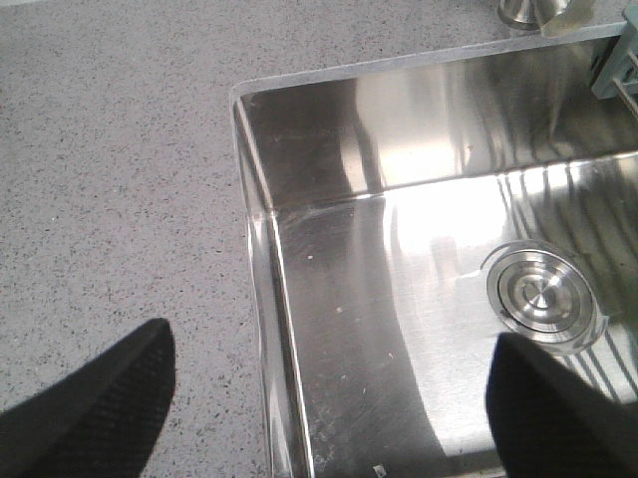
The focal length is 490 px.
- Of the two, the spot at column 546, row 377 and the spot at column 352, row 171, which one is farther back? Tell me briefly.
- I'd go with the spot at column 352, row 171.
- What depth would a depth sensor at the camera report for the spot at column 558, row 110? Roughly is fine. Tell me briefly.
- Roughly 21 inches.
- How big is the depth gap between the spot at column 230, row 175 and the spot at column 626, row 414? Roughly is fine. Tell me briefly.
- by 12 inches
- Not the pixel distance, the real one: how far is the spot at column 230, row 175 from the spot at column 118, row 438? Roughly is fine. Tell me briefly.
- Approximately 12 inches.
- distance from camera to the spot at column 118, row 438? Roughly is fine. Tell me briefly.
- Looks like 3 inches.
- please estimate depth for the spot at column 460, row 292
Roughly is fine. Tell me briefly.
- That's 21 inches.
